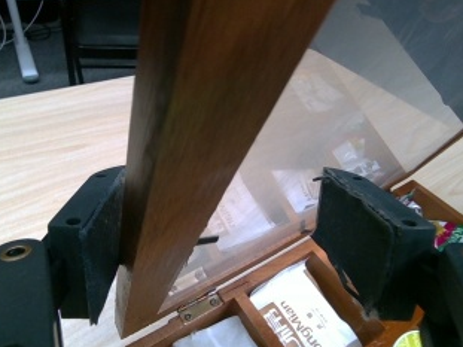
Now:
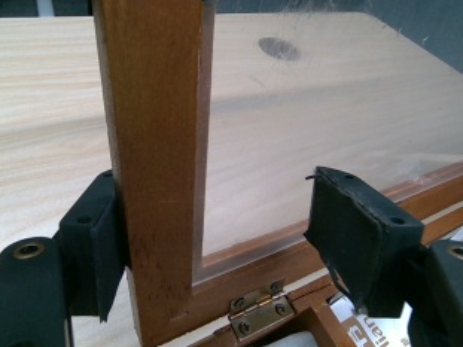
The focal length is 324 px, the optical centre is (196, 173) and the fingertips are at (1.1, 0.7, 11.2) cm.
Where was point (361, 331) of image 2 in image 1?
[277, 311]
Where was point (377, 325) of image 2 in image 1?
[290, 306]
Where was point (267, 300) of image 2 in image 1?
[203, 296]
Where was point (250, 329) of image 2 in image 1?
[192, 317]
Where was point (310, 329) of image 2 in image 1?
[237, 314]
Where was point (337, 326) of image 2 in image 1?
[254, 311]
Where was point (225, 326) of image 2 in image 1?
[175, 316]
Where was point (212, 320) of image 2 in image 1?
[169, 313]
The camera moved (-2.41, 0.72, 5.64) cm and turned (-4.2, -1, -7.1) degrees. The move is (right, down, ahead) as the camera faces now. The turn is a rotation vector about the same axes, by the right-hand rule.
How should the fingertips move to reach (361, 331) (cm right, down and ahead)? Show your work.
Match in image 1: (277, 311)
Lens distortion: small
Without the rotation = (277, 311) rotated by (4.2, 1, 7.1) degrees = (265, 293)
Disparity in x = 265 − 361 = -96 px
Pixels from centre = 265 − 196 = 69 px
Depth = (focal length × move right − pixels from centre × move ahead) / disparity = (324 × (-2.41) − 69 × 5.64) / (-96) = (-780.84 − 389.16) / (-96) = -1170 / (-96) = 12.2 cm
Right of the camera = (x − centre x) × depth / focal length = (361 − 196) × 12.2 / 324 = 6.2 cm
Down from the camera = (y − centre y) × depth / focal length = (331 − 173) × 12.2 / 324 = 5.9 cm
From the fingertips = (right, down, depth) − fingertips = (6.2, 5.9, 12.2) − (1.1, 0.7, 11.2) = (5.1, 5.2, 1.0) cm
Between the fingers? no
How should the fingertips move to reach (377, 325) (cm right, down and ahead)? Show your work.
Match in image 1: (290, 306)
Lens distortion: small
Without the rotation = (290, 306) rotated by (4.2, 1, 7.1) degrees = (278, 290)
Disparity in x = 278 − 377 = -99 px
Pixels from centre = 278 − 196 = 82 px
Depth = (focal length × move right − pixels from centre × move ahead) / disparity = (324 × (-2.41) − 82 × 5.64) / (-99) = (-780.84 − 462.48) / (-99) = -1243.32 / (-99) = 12.6 cm
Right of the camera = (x − centre x) × depth / focal length = (377 − 196) × 12.6 / 324 = 7.0 cm
Down from the camera = (y − centre y) × depth / focal length = (325 − 173) × 12.6 / 324 = 5.9 cm
From the fingertips = (right, down, depth) − fingertips = (7.0, 5.9, 12.6) − (1.1, 0.7, 11.2) = (5.9, 5.2, 1.4) cm
Between the fingers? no
